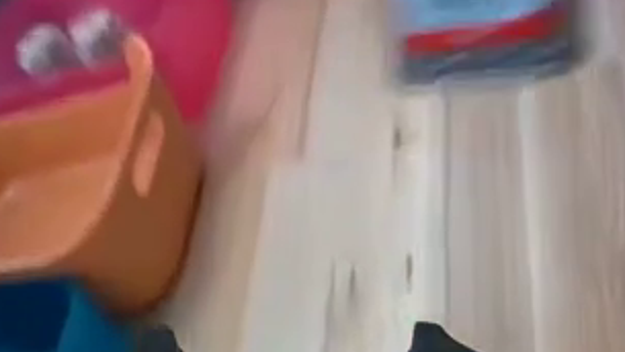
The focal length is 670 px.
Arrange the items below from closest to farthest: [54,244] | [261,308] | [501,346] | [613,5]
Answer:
1. [501,346]
2. [261,308]
3. [613,5]
4. [54,244]

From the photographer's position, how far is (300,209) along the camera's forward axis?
1.151ft

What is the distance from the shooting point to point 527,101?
1.106 feet

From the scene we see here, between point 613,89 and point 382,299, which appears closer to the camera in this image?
point 382,299

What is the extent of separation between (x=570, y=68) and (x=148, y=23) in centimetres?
31.3

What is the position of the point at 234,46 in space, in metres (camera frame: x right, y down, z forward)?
(-0.055, -0.089, 0.466)

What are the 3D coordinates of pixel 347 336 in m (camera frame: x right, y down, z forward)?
(0.015, 0.072, 0.294)

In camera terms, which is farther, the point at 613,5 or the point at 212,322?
the point at 613,5

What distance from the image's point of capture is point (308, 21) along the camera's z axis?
44.7 cm

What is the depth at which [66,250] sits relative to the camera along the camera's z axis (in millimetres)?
281

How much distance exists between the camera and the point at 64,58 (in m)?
0.459

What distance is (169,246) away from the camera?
34.2cm

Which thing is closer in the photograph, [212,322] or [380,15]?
[212,322]

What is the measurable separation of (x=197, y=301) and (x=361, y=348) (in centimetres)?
9.6

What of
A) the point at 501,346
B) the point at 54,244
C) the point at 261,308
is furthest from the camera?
the point at 54,244

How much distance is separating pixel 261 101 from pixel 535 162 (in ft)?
0.564

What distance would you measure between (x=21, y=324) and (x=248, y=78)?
0.208m

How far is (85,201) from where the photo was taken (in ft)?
1.375

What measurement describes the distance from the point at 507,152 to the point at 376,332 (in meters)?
0.105

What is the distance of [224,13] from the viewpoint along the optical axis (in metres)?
0.470

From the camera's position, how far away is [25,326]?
13.21 inches

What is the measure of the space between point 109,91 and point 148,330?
0.150 m

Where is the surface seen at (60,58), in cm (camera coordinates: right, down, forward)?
(-17.7, -8.3, 45.8)
